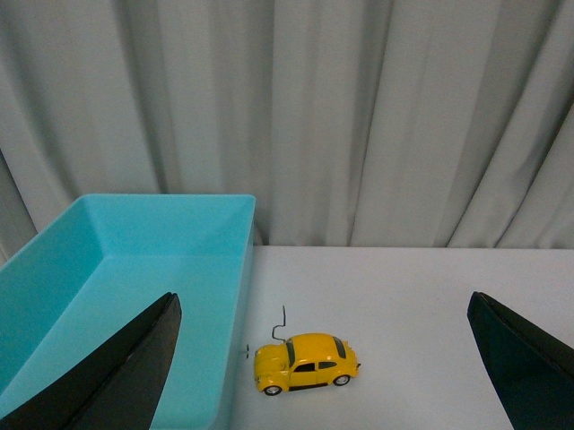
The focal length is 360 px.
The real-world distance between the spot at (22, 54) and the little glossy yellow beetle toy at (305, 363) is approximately 46.3 centimetres.
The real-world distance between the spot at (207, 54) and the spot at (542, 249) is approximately 57.7 centimetres.
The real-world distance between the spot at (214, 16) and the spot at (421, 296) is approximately 42.1 centimetres.
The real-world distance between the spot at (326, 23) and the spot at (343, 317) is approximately 33.9 centimetres.
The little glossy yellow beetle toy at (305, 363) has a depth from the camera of 34.0 centimetres.
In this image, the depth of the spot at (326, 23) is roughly 38.5 centimetres.
